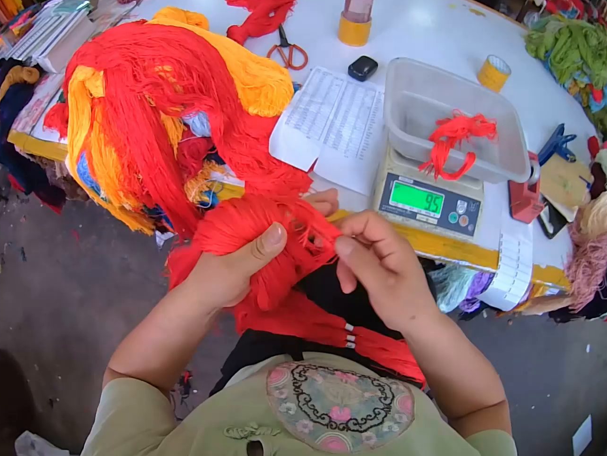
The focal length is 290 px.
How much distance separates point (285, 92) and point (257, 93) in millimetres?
56

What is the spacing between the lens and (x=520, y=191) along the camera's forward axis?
474 mm

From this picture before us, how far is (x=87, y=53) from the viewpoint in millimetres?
335

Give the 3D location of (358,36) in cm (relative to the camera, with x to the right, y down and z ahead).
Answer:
(14.7, -47.9, 61.4)

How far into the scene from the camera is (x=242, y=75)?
491 mm

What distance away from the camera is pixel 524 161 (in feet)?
1.251

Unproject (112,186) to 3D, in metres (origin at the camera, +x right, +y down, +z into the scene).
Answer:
(-0.358, -0.074, 0.458)

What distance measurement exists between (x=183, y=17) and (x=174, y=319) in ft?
1.762

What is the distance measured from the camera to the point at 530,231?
19.02 inches

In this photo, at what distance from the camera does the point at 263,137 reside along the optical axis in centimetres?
50.4

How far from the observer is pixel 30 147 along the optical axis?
0.497 meters

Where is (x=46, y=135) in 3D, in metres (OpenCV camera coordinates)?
(-0.666, -0.231, 0.510)

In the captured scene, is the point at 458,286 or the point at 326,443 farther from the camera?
the point at 458,286

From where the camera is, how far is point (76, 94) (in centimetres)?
37.4

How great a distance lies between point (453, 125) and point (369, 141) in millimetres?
167

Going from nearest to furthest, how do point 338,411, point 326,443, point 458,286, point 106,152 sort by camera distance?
point 326,443
point 338,411
point 106,152
point 458,286

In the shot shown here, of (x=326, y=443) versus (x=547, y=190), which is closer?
(x=326, y=443)

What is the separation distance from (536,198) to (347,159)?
0.415m

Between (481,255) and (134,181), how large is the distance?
2.151 ft

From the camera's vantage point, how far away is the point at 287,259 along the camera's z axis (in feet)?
0.909

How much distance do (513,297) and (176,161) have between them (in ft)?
2.273

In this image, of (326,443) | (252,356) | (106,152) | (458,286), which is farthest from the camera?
(458,286)

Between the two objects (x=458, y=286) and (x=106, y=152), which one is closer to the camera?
(x=106, y=152)
